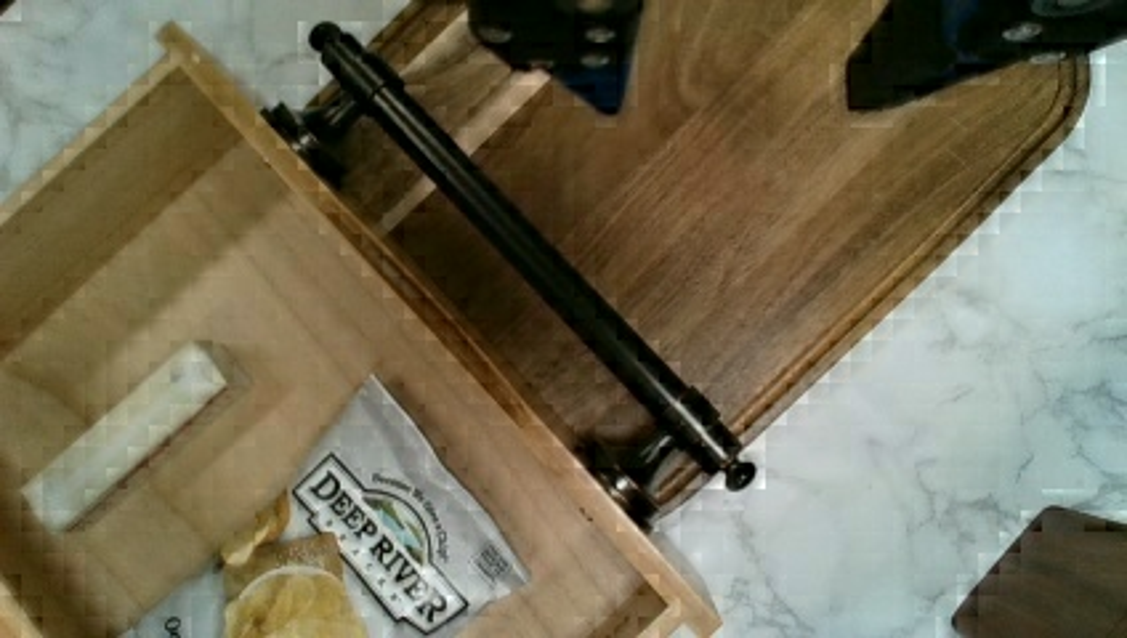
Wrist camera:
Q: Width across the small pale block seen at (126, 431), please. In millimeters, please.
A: around 31 millimeters
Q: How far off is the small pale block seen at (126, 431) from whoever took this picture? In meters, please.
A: around 0.410 meters
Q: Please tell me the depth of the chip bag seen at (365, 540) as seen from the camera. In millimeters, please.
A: around 404 millimeters
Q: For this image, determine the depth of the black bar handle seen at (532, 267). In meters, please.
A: around 0.388 meters
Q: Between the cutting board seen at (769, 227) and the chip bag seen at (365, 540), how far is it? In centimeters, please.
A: around 26.8 centimeters
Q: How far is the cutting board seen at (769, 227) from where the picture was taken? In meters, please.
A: around 0.452 meters
